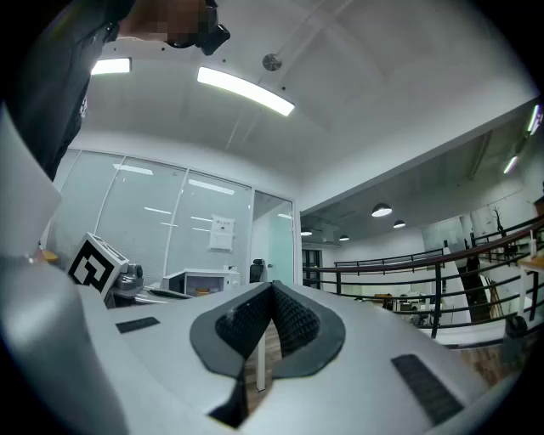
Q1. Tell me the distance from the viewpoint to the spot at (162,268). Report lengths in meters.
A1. 1.236

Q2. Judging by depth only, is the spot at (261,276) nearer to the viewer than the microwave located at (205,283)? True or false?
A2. False

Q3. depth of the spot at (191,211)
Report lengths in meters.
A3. 1.594

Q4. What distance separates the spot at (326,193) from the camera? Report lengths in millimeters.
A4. 2117

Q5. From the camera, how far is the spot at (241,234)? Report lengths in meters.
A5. 1.897

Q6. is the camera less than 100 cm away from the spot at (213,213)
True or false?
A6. False

